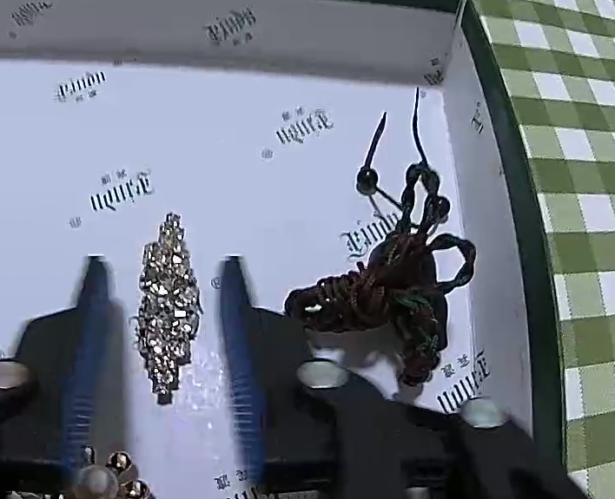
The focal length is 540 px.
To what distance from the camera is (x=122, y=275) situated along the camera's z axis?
0.133 metres

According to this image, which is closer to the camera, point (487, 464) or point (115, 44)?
point (487, 464)

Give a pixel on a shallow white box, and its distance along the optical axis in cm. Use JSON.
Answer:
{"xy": [113, 21], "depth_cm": 15.8}

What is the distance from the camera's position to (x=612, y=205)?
0.537 ft

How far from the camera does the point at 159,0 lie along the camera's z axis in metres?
0.153

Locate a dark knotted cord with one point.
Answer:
(391, 294)

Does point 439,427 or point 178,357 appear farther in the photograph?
point 178,357

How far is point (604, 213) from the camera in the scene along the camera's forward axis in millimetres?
162

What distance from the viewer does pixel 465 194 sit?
0.151 meters

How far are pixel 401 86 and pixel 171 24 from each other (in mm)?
80

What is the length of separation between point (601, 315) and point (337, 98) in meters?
0.110

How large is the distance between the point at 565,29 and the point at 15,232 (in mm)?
231

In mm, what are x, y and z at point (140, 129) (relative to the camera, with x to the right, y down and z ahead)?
(-51, -37, 156)

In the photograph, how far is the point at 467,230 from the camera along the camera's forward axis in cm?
14.7

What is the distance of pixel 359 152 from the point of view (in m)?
0.160

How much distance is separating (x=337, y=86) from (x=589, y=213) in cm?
9.6

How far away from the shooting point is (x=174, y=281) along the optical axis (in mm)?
134

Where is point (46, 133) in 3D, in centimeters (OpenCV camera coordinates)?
(-8.2, -3.6, 15.2)

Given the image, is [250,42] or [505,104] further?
[250,42]
